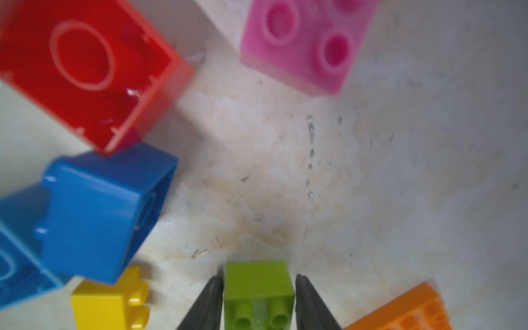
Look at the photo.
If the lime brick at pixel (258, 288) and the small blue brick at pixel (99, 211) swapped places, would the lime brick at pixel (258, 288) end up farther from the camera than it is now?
no
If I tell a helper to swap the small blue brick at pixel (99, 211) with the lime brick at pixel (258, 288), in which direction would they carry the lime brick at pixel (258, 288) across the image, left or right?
left
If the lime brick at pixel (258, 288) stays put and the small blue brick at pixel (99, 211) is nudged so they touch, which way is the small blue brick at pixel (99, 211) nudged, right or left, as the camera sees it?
right
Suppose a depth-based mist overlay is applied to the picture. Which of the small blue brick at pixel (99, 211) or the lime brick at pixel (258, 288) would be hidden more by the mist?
the lime brick
